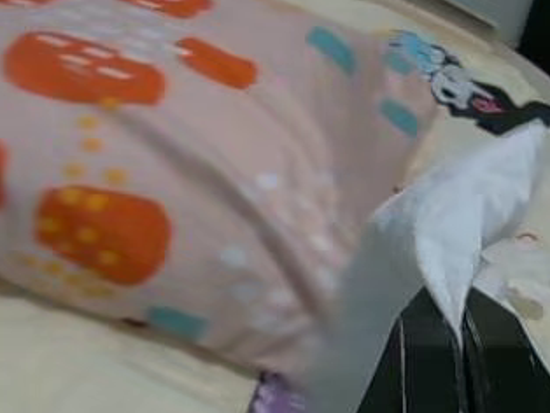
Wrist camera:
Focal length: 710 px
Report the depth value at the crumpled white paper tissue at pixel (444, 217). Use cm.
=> around 11.1 cm
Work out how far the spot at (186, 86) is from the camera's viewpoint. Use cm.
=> around 47.5 cm
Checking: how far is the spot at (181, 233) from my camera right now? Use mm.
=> around 430 mm
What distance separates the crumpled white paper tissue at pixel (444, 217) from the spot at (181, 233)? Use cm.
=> around 32.9 cm
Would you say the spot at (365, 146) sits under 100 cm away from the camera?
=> yes
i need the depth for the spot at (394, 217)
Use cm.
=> around 12.2 cm
